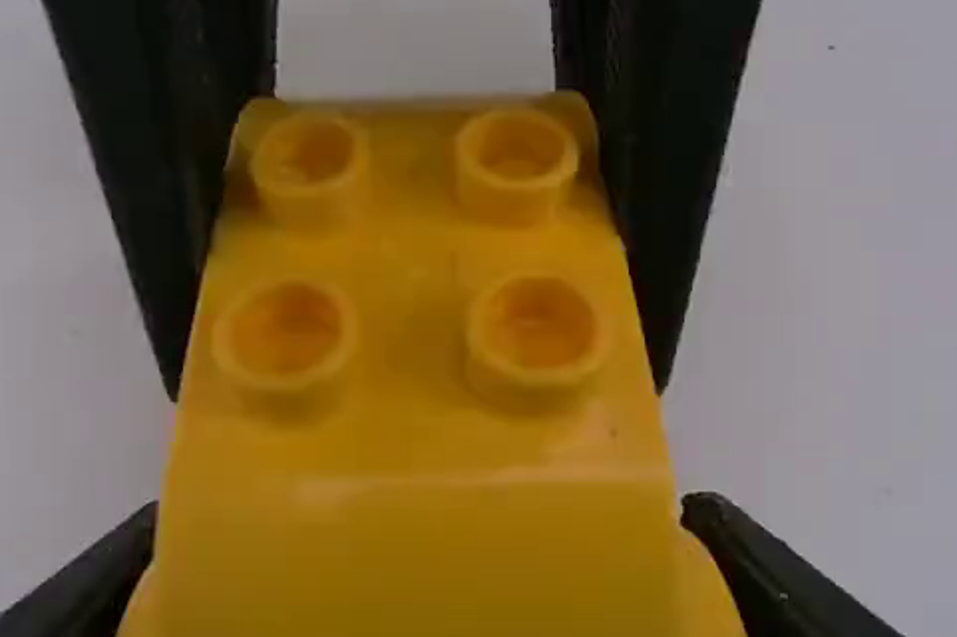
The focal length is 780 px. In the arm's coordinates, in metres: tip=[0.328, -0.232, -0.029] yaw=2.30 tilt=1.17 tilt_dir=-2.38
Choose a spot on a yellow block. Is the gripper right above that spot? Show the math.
Yellow block: pixel (420, 530)
Spot straight below the gripper: (434, 540)
Offset right in the picture: about 0.003 m
Offset up in the picture: about -0.018 m
Picture right, in the arm's axes = (cos(yaw), sin(yaw)) = (cos(2.30), sin(2.30)) = (-0.666, 0.746)
Picture up, in the arm's axes = (-sin(yaw), cos(yaw)) = (-0.746, -0.666)
Move = offset right * picture right + offset up * picture up = 0.003 * (-0.666, 0.746) + (-0.018) * (-0.746, -0.666) = (0.011, 0.014) m
New position = tip + move = (0.328, -0.232) + (0.011, 0.014) = (0.339, -0.218) m
Distance to move = sqrt(0.011^2 + 0.014^2) = 0.018 m
Lined up (within 0.02 m)? 0.018 < 0.02, so yes
